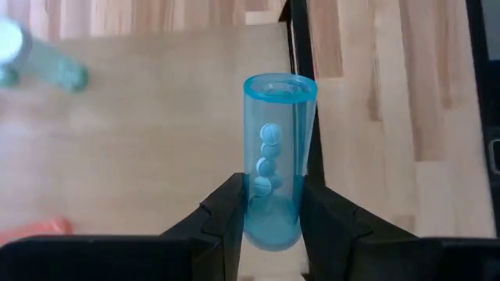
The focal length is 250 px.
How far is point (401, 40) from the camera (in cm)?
35.1
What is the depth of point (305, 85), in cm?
8.6
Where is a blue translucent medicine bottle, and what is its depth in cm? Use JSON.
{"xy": [280, 93], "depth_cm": 8.2}
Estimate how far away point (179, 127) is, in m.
0.195
